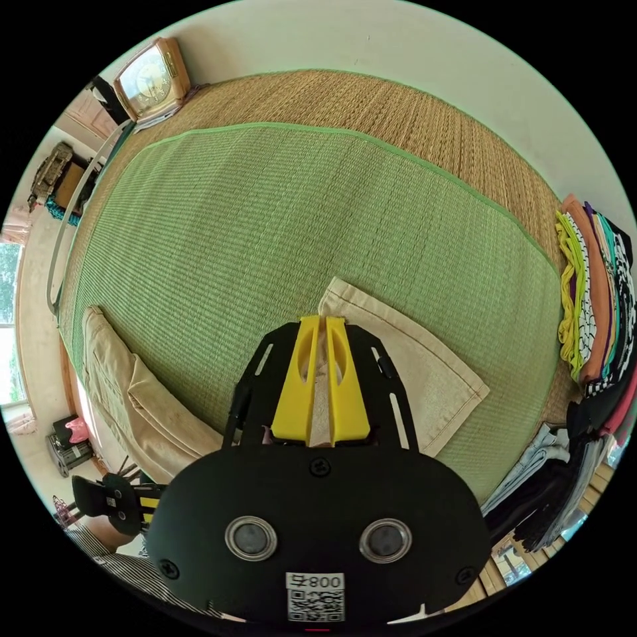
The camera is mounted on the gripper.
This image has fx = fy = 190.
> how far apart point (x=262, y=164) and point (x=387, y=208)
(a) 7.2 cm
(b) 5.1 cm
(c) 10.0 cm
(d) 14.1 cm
d
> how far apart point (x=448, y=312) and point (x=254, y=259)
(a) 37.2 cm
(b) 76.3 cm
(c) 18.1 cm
c
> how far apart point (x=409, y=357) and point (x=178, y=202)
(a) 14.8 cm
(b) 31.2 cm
b
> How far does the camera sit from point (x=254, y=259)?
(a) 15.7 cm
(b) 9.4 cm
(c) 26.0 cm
a
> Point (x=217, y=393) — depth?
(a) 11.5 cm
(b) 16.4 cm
b
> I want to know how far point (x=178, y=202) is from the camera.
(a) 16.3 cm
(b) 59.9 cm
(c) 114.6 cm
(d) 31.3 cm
a
